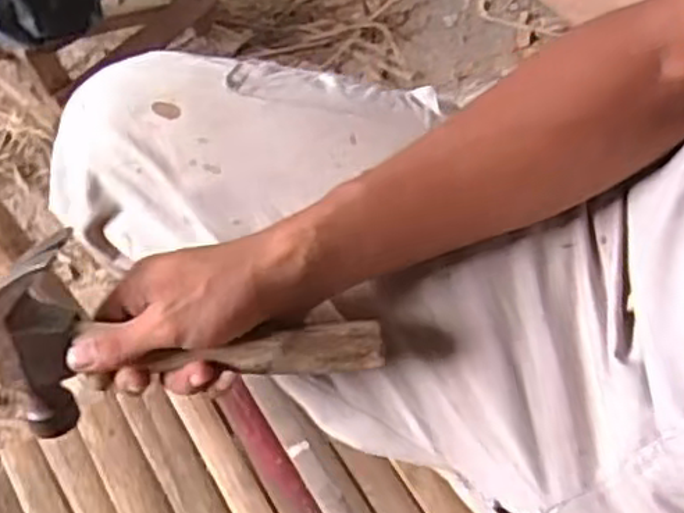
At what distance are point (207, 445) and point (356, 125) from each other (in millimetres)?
226

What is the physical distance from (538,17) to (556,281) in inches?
38.09

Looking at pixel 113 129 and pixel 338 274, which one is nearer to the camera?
pixel 338 274

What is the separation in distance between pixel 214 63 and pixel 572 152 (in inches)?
9.83

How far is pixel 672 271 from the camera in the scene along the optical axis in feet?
1.398

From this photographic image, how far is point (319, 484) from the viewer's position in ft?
1.829

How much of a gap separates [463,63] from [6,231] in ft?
2.340

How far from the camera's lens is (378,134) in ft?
1.701

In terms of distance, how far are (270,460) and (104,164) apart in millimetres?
218

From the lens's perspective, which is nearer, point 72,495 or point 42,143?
point 72,495

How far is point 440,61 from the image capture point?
1.324 meters

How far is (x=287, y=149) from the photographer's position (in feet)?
1.693

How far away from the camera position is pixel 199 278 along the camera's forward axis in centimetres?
44.5

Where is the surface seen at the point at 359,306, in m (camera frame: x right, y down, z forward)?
(0.010, 0.029, 0.505)

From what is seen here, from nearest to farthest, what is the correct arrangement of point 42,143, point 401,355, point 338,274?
point 338,274 → point 401,355 → point 42,143

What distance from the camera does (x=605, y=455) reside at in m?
0.468

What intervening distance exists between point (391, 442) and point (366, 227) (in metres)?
0.145

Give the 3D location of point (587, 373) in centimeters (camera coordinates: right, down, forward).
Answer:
(13.7, 6.5, 48.0)

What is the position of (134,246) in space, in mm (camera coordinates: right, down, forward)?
(-141, -7, 584)

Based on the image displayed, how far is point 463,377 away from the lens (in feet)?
1.631

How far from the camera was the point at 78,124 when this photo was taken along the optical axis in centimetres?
55.5

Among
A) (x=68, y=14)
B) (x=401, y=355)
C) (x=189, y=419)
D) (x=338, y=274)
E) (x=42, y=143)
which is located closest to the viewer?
(x=338, y=274)

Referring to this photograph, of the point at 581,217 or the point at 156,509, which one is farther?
the point at 156,509
